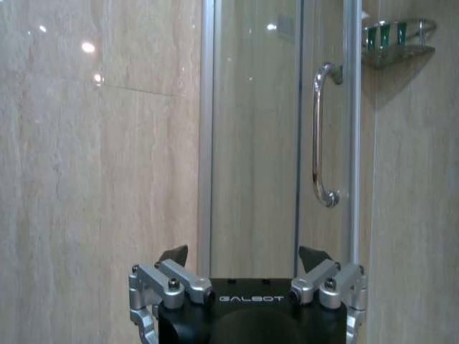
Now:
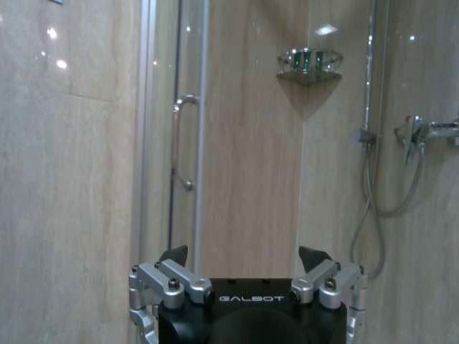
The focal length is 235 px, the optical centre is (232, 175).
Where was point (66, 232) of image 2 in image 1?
[125, 257]
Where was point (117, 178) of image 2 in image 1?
[181, 187]
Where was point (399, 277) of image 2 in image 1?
out of view
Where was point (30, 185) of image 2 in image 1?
[85, 202]
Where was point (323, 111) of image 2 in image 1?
[404, 96]
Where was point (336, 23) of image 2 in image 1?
out of view
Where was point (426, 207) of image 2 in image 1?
out of view
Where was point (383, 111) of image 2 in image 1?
out of view
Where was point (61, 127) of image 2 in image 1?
[118, 129]
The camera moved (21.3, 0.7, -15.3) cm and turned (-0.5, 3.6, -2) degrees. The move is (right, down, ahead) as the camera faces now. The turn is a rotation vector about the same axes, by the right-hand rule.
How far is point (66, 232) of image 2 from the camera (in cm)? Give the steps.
Same point in image 1: (125, 257)
Lens distortion: small, but non-square pixels can throw off triangulation
Depth ≈ 75.7 cm
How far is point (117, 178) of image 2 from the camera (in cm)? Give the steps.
Same point in image 1: (181, 187)
Lens distortion: small
Without the rotation = (181, 187) rotated by (0.5, -3.6, 2) degrees = (165, 183)
Shift in x = 165 - 117 = 48 px
Pixels from centre = 165 - 232 = -67 px
Depth = (focal length × move right - pixels from centre × move ahead) / shift = (235 × 21.3 - (-67) × (-15.3)) / 48 = (5005.5 - 1025.1) / 48 = 3980.4 / 48 = 82.9 cm
